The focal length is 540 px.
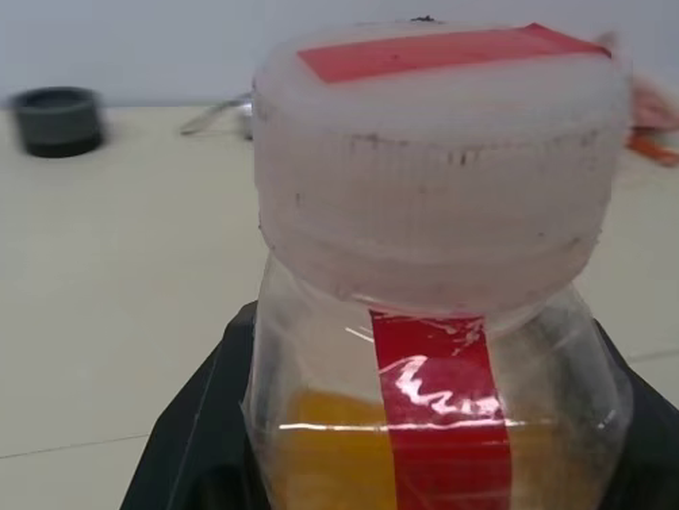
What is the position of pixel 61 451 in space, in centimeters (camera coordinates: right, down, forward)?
(-10.4, 7.4, 20.0)

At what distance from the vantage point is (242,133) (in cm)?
45.1

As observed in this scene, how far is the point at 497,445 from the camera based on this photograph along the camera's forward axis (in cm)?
5.8

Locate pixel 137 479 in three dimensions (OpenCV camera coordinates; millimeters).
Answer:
(-22, 25, 59)

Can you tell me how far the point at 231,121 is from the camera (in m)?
0.447

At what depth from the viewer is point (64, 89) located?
1.453 ft

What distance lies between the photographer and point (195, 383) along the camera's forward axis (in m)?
0.070

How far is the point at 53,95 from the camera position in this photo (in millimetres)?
442

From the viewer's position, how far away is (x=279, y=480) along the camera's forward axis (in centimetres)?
6.2

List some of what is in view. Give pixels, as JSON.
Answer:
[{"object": "cap", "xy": [440, 158]}]

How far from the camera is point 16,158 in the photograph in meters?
0.418
